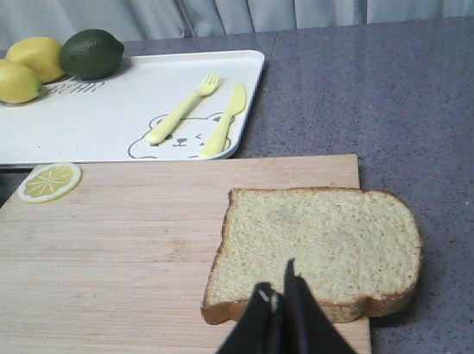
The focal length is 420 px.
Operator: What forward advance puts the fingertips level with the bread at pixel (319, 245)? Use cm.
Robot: 16.8 cm in the pointing direction.
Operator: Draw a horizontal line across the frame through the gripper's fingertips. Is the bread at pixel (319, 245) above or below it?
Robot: The bread at pixel (319, 245) appears above the gripper's fingertips in the frame.
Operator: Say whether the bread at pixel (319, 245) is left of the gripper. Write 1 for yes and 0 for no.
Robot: 0
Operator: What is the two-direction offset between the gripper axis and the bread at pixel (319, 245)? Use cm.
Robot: Move the gripper 2.8 cm to the right and 6.5 cm down.
